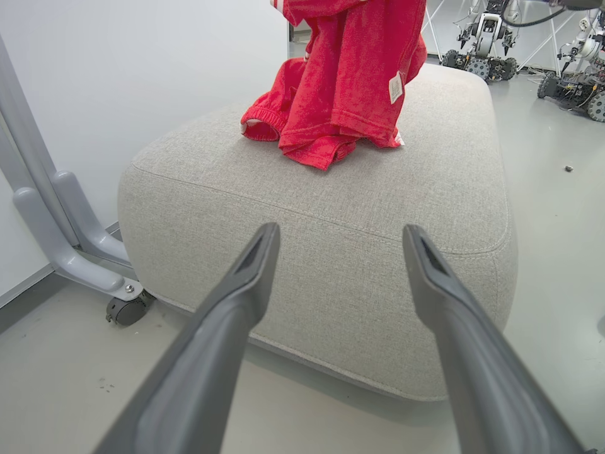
Quick one: the seat @ column 370, row 209 or the spot at column 111, row 17, which is farther out from the camera?
For the spot at column 111, row 17 versus the seat @ column 370, row 209, the deeper object is the spot at column 111, row 17.
What depth would a depth sensor at the camera report for the spot at column 82, row 29?
Along the camera's viewing axis, the spot at column 82, row 29 is 57 cm out.
Give me the range from the camera to the spot at column 280, row 405.
The spot at column 280, row 405 lies at roughly 50 cm from the camera.
Which would the camera see as farther away: the spot at column 536, row 118 or the spot at column 34, row 198?
Comparing the spot at column 34, row 198 and the spot at column 536, row 118, the more distant object is the spot at column 536, row 118.
What's the camera's distance to the spot at column 14, row 125?
In this image, the depth of the spot at column 14, row 125 is roughly 52 cm.
Is it more than 16 cm from the camera to the spot at column 248, row 271?
No.
